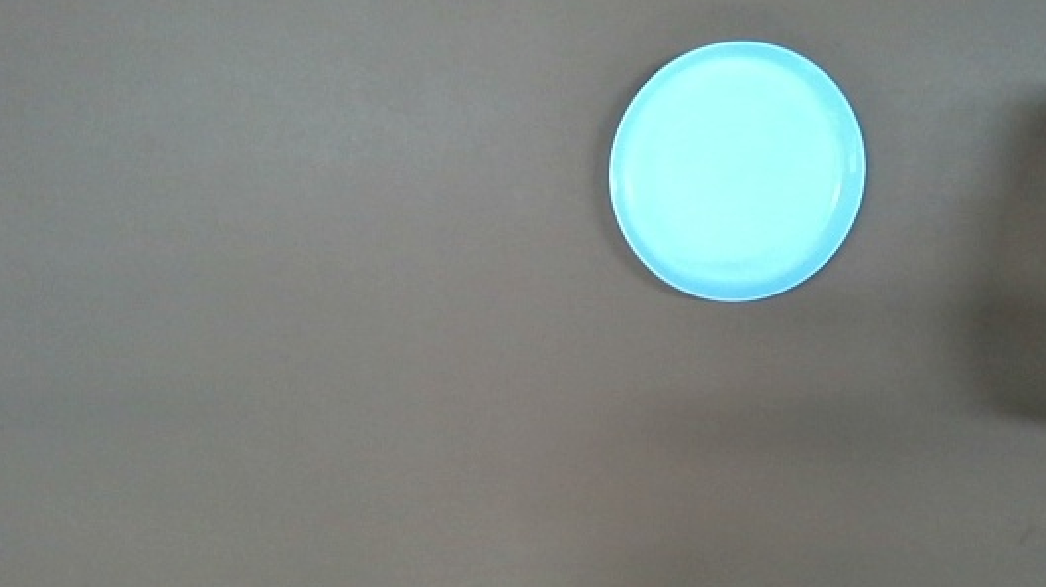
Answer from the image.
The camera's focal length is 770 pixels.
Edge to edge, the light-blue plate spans 186 mm.
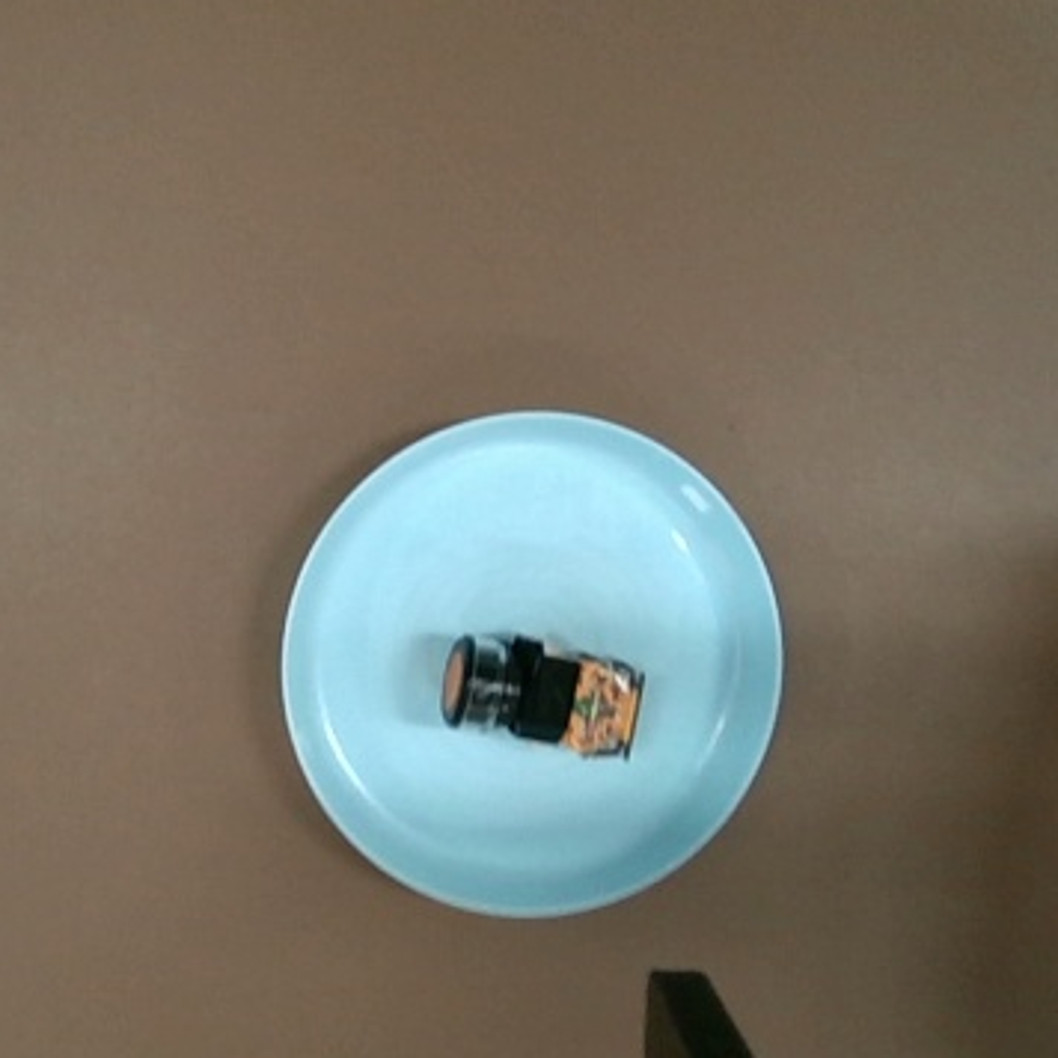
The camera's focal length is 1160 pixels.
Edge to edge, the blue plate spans 185 mm.
